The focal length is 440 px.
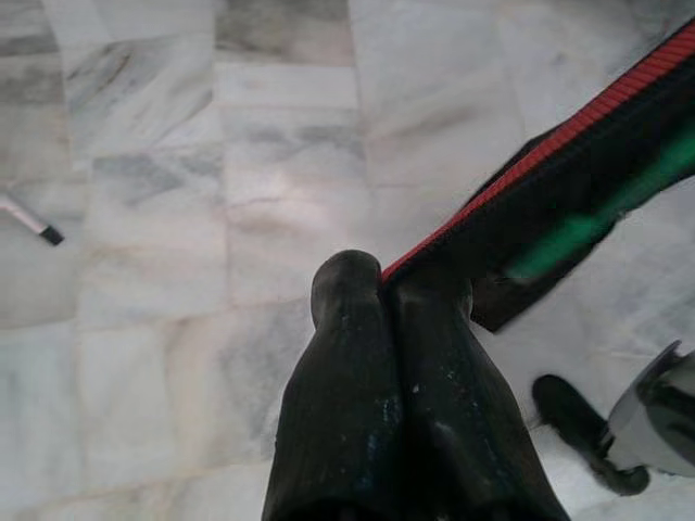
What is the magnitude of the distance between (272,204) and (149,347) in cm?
32.3

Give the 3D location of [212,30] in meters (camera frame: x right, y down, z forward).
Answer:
(-0.309, -0.516, 0.953)

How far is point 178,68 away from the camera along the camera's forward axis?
0.92 meters

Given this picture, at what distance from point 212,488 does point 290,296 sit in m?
0.32

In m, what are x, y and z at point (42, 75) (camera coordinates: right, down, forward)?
(-0.664, -0.406, 0.924)

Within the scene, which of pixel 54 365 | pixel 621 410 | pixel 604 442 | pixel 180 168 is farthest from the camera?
pixel 180 168

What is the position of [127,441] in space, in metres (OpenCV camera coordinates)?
(-0.346, 0.272, 0.665)

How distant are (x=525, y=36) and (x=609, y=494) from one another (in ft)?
2.90

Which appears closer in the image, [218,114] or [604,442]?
[604,442]

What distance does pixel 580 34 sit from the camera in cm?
94.5

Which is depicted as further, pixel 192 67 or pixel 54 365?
pixel 192 67

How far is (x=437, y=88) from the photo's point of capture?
897 millimetres

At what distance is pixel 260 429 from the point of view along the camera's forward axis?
688 millimetres

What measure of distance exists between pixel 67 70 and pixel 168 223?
46.2cm

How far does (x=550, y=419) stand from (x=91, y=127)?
991 mm

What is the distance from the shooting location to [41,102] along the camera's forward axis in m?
0.90

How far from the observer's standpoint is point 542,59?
3.025 ft

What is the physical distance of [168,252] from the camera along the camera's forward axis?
30.38 inches

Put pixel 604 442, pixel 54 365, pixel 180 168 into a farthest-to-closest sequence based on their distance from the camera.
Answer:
pixel 180 168 → pixel 54 365 → pixel 604 442

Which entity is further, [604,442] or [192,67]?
[192,67]

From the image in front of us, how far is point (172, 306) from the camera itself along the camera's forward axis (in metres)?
0.74

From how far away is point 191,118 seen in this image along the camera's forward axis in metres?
0.87

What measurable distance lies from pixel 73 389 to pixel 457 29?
3.335 ft
